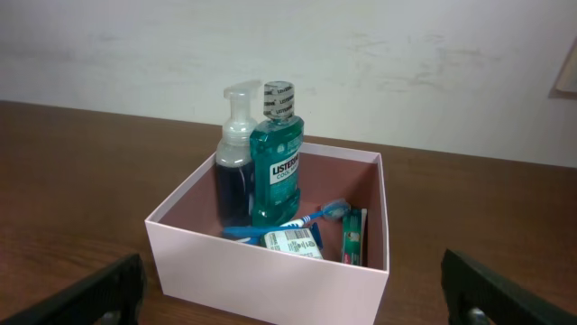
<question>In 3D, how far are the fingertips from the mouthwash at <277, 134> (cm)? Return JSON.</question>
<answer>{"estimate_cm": 21.8}</answer>
